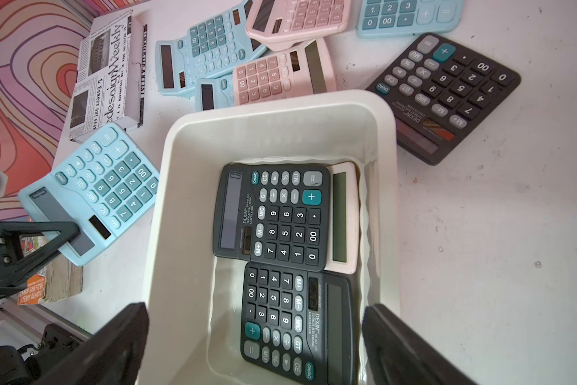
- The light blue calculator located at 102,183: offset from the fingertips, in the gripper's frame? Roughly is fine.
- left by 207 millimeters; down by 37 millimeters; forward by 202 millimeters
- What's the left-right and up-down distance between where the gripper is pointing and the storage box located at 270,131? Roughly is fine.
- right by 10 millimeters; up by 34 millimeters
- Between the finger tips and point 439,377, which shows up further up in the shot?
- the finger tips
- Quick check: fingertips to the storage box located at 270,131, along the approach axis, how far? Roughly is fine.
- about 173 millimeters
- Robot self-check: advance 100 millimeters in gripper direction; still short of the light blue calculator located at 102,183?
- yes
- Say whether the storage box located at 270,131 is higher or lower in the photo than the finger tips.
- higher
